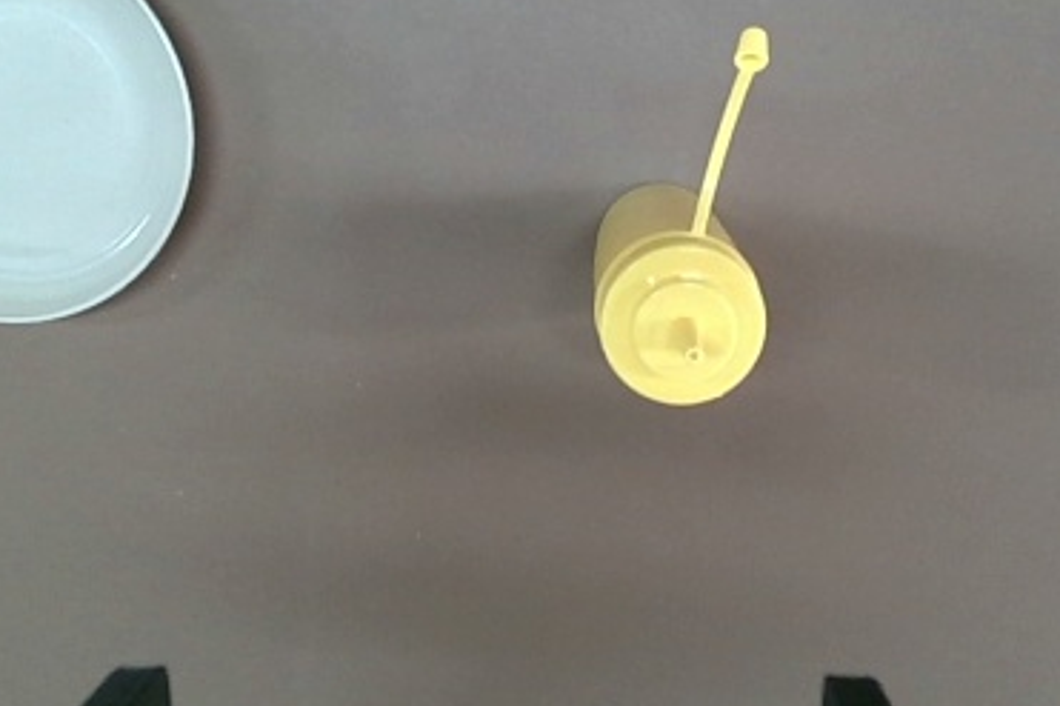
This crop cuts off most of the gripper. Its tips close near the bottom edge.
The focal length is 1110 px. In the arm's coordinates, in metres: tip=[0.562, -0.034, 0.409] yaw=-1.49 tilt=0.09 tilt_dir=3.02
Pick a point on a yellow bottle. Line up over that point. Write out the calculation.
Yellow bottle: at (681, 315)
Going straight down, the gripper lands at: (564, 250)
Gap right in the picture ≈ 0.045 m
Gap up in the picture ≈ 0.004 m
Picture right, in the arm's axes = (cos(yaw), sin(yaw)) = (cos(-1.49), sin(-1.49)) = (0.081, -0.997)
Picture up, in the arm's axes = (-sin(yaw), cos(yaw)) = (0.997, 0.081)
Move = gap right × picture right + gap up × picture up = 0.045 × (0.081, -0.997) + 0.004 × (0.997, 0.081) = (0.008, -0.045) m
Target = tip + move = (0.562, -0.034) + (0.008, -0.045) = (0.570, -0.079) m
Distance to move = √(0.008² + (-0.045)²) = 0.046 m
Lined up before moving (within 0.02 m)? 0.046 ≥ 0.02, so no
